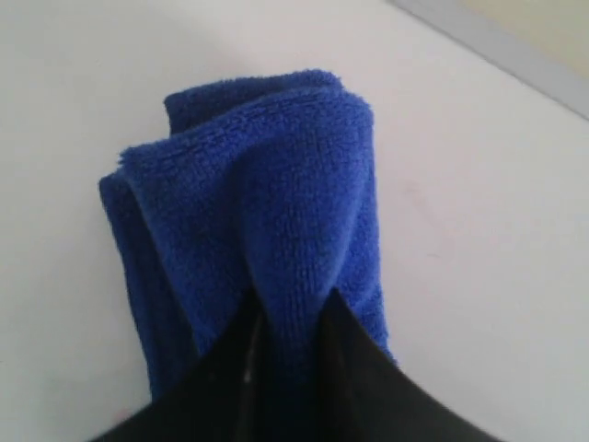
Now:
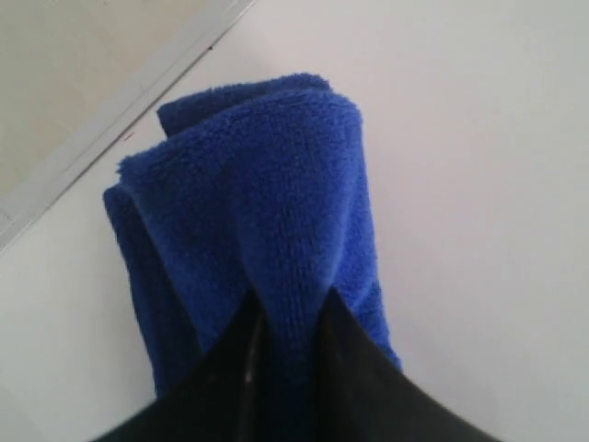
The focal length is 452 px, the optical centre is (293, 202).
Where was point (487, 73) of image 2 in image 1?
out of view
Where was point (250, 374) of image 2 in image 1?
on the gripper
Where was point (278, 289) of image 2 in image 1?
moved
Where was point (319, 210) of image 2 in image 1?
moved
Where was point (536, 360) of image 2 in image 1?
[50, 174]
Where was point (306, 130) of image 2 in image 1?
moved
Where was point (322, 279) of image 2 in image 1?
moved
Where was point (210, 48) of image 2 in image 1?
out of view
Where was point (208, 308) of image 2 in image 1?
moved
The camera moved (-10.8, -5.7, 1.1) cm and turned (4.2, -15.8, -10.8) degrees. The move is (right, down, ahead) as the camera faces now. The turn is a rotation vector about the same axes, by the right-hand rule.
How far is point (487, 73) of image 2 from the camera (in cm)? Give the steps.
Match in image 1: out of view, so can't triangulate
Depth: about 16.6 cm
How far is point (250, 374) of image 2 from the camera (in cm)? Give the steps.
Match in image 1: it moves with the camera, so can't triangulate
Depth: about 8.0 cm
